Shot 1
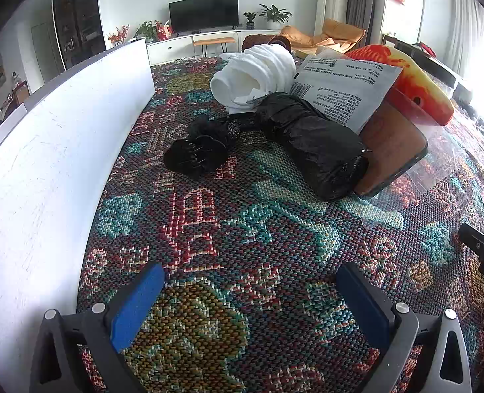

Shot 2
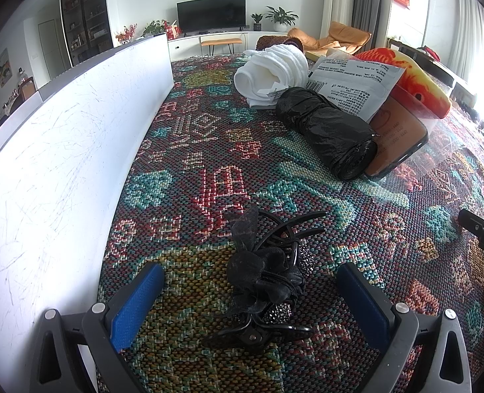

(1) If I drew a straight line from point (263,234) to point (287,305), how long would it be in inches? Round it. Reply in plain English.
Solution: The vector from point (263,234) to point (287,305) has a length of 2 in.
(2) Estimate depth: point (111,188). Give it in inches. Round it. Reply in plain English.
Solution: Looking through the camera, point (111,188) is about 5 in away.
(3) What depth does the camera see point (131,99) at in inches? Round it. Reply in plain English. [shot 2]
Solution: Seen from the camera, point (131,99) lies at a depth of 7 in.
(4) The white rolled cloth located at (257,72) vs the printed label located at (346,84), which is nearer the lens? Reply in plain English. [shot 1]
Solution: Of the white rolled cloth located at (257,72) and the printed label located at (346,84), nearest the camera position is the printed label.
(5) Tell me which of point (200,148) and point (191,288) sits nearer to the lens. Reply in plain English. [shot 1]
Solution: Between point (200,148) and point (191,288), the lens is nearest to point (191,288).
